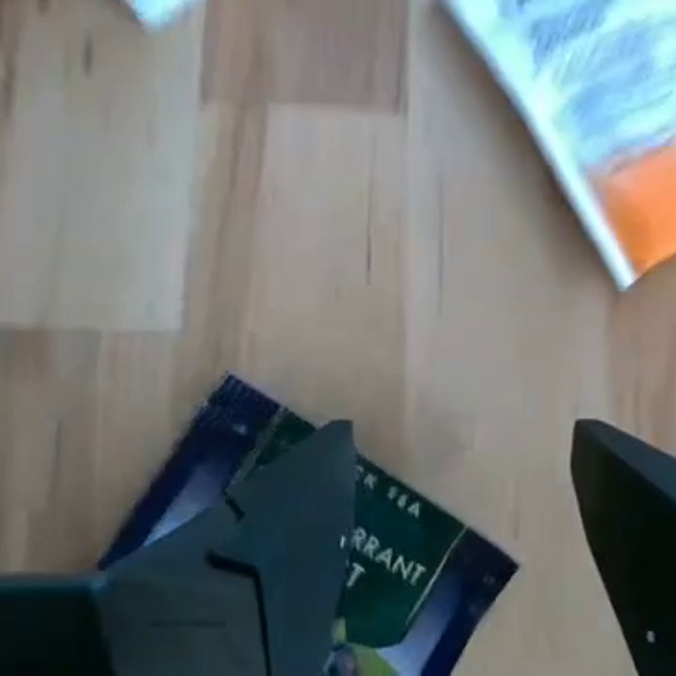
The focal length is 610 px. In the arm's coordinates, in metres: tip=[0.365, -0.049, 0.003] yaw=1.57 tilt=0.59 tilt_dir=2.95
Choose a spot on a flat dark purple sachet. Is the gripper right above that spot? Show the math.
Flat dark purple sachet: at (414, 571)
Where the gripper would land: (460, 447)
Gap right in the image: about -0.009 m
Gap up in the image: about -0.024 m
Image right, in the arm's axes = (cos(yaw), sin(yaw)) = (cos(1.57), sin(1.57)) = (0.001, 1.000)
Image up, in the arm's axes = (-sin(yaw), cos(yaw)) = (-1.000, 0.001)
Move = gap right * image right + gap up * image up = -0.009 * (0.001, 1.000) + (-0.024) * (-1.000, 0.001) = (0.024, -0.009) m
Goal = tip + move = (0.365, -0.049) + (0.024, -0.009) = (0.389, -0.058) m
Distance to move = sqrt(0.024^2 + (-0.009)^2) = 0.026 m
Lined up (within 0.02 m)? 0.026 >= 0.02, so no
